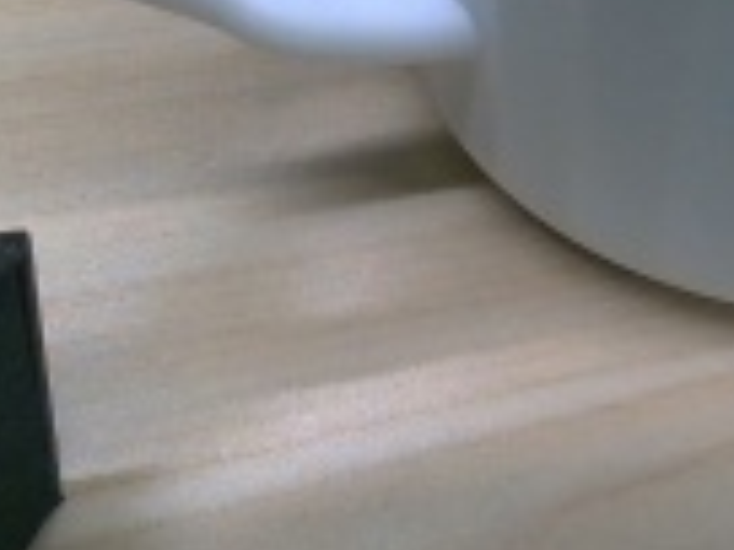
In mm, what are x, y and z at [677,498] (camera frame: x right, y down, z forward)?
(28, 20, 104)

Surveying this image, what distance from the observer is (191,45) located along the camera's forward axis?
14.4 cm

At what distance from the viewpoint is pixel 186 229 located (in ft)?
0.42

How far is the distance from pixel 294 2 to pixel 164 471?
0.04 m

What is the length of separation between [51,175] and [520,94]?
0.06m

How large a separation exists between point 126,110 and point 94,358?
0.03m

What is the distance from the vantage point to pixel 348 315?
0.12m

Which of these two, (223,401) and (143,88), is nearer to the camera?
(223,401)

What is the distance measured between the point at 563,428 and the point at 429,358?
0.01m

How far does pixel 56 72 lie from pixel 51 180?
0.67 inches

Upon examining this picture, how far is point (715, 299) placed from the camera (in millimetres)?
116

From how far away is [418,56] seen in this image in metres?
0.11

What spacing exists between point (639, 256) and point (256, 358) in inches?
1.52

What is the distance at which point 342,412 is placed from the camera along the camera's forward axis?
0.11 meters

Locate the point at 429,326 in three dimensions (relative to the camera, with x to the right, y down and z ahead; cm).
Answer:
(0.6, 0.5, 11.7)

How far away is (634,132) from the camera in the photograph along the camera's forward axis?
0.321 feet

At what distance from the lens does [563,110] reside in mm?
102

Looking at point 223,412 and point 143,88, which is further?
point 143,88

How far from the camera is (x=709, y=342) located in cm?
11.3

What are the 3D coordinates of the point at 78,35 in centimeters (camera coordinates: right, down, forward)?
(-3.5, -3.0, 14.7)
